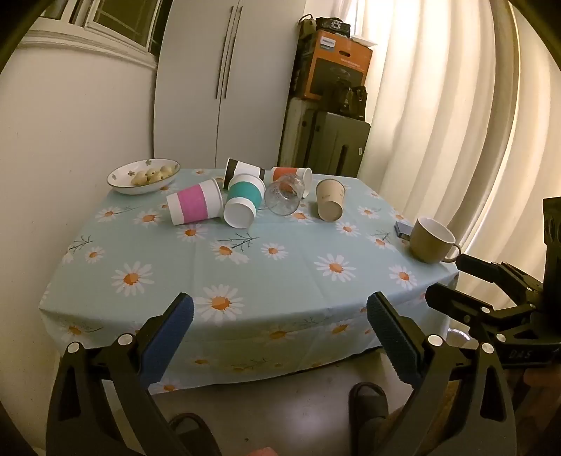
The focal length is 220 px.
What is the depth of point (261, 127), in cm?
151.5
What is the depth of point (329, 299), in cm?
27.9
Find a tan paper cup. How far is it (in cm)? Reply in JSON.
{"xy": [330, 190], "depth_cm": 45.1}
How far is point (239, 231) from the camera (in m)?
0.373
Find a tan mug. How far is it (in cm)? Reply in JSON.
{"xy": [431, 241], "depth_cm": 34.6}
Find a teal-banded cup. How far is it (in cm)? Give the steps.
Pixel: (246, 192)
Edge pixels: (228, 196), (259, 206)
Apparent size = sqrt((259 - 228)**2 + (206 - 196)**2) = 33 px
True size ~ 5.7 cm
Distance = focal length * true size / apparent size = 220 * 5.7 / 33 = 38.0 cm
